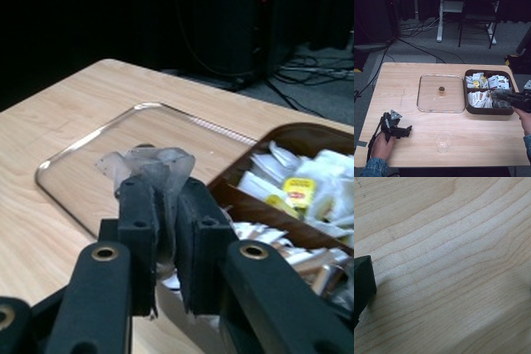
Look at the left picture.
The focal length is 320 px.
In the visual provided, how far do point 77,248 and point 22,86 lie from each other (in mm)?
1057

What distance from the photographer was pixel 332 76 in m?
1.840

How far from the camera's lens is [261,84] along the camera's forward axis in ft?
6.027

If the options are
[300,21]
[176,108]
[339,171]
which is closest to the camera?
[339,171]

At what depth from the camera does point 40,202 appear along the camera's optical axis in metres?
0.400

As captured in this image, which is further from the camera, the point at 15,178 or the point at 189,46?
the point at 189,46

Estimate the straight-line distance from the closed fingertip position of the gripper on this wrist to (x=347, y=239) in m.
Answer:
0.235

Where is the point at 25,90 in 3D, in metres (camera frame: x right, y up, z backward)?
(-0.595, 0.341, -1.193)

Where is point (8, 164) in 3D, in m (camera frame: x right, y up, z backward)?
(-0.261, 0.019, -0.466)

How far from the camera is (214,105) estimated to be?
0.538 meters

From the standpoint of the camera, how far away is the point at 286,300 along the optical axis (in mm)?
58

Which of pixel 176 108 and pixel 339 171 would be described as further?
pixel 176 108

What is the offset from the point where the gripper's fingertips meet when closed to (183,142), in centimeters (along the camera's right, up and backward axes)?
(1.5, 5.7, -35.7)

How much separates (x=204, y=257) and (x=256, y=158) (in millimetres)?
289

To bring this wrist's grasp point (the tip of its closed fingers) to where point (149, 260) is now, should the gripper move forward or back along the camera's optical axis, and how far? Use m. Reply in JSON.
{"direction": "back", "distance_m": 0.037}

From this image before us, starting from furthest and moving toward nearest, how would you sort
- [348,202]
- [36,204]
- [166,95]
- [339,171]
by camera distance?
1. [166,95]
2. [36,204]
3. [339,171]
4. [348,202]

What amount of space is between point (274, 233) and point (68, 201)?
247 millimetres

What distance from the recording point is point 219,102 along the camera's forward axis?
0.545m

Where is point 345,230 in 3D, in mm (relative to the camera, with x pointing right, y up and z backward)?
(140, -45, -291)

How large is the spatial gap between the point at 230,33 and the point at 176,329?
1.577 meters

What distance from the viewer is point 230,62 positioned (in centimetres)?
169.1

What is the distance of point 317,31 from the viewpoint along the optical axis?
1997mm

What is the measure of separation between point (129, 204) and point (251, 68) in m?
1.757

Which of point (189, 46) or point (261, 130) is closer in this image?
point (261, 130)

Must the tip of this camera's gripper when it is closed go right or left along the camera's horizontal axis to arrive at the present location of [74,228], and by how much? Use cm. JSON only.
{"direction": "left", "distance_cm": 11.4}

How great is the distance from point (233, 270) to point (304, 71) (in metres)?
2.056

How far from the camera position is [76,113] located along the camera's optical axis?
561 mm
